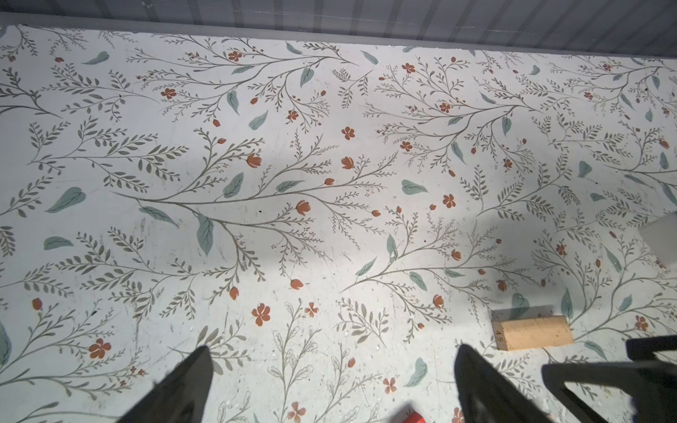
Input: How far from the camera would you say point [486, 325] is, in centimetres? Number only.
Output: 27.1
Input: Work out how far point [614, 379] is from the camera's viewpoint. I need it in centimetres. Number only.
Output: 15.2
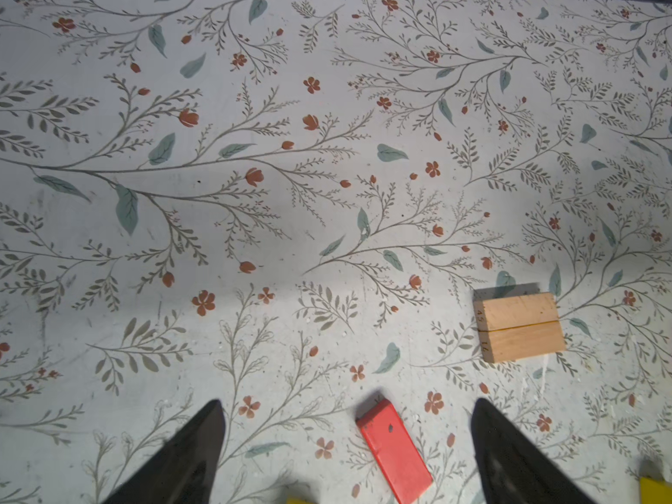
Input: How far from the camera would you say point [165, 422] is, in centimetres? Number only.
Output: 20.6
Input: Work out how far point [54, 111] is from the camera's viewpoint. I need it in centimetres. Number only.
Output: 24.1
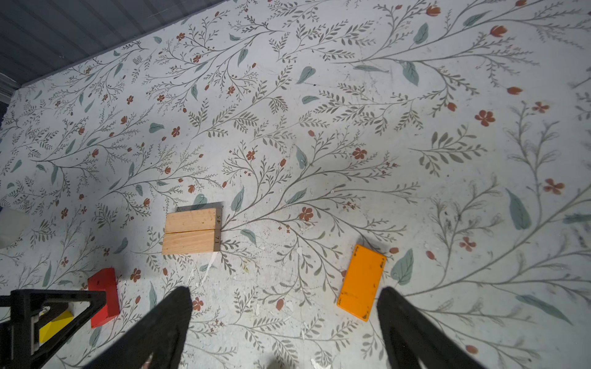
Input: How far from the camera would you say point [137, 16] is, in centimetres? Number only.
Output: 43.6
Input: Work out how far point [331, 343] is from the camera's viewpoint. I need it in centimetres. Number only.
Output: 19.9
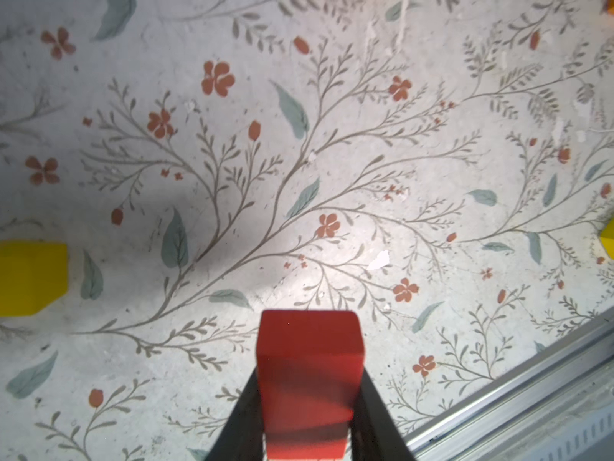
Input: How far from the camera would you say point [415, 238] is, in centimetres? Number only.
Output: 17.8
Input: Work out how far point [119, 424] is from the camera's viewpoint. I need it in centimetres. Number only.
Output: 15.6
